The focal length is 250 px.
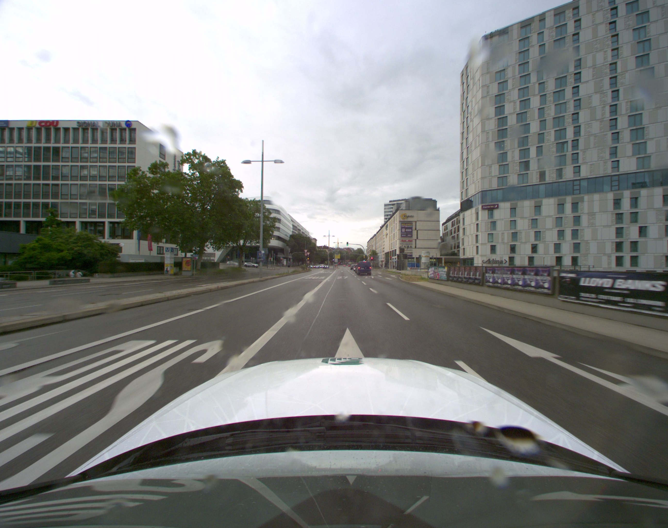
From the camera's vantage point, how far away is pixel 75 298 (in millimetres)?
12828

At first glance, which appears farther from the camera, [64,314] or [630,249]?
[630,249]

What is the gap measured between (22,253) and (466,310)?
48136 millimetres

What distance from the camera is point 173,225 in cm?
3122

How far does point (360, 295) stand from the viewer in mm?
12588

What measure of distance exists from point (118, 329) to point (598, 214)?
76361 millimetres

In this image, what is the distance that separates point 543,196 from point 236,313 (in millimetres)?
71358

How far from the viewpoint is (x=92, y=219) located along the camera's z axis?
44.6 m

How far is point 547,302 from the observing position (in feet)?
26.4

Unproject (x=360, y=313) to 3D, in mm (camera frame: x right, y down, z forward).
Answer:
(697, 1594, 7927)

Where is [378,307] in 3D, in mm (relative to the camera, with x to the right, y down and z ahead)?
(1441, 1598, 9034)

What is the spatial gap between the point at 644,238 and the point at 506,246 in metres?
22.7

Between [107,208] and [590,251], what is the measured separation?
95223mm

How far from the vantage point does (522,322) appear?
257 inches

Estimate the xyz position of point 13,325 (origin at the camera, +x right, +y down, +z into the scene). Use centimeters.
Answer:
(-804, 154, 617)

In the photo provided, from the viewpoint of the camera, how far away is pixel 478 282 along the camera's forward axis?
476 inches

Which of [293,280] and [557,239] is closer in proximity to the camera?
[293,280]

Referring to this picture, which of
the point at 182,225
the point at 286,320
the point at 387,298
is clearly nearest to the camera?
the point at 286,320

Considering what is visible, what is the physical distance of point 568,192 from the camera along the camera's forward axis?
54538 mm

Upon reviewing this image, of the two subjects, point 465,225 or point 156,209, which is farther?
point 465,225

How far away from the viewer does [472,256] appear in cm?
6744

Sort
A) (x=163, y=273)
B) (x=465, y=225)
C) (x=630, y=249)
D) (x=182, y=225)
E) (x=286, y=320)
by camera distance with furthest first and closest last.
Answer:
(x=465, y=225) > (x=630, y=249) > (x=163, y=273) > (x=182, y=225) > (x=286, y=320)

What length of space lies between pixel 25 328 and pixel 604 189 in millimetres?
79641
